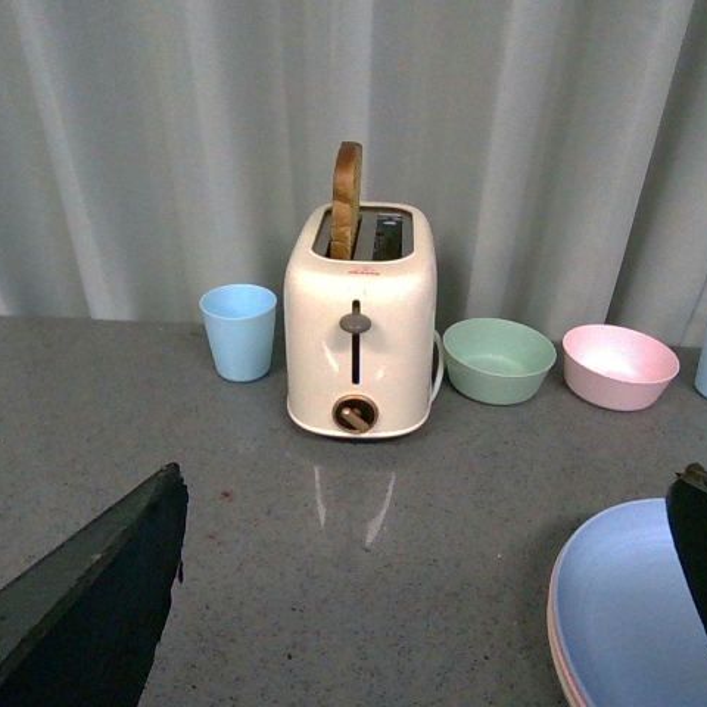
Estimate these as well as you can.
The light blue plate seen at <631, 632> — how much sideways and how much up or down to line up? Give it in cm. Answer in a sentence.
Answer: Aligning the claw with the light blue plate seen at <631, 632> in the gripper's own frame takes 16.0cm right and 27.5cm down.
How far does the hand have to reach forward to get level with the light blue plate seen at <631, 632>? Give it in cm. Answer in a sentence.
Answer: Moving straight along its axis, the tool tip reaches the level of the light blue plate seen at <631, 632> after 16.5cm.
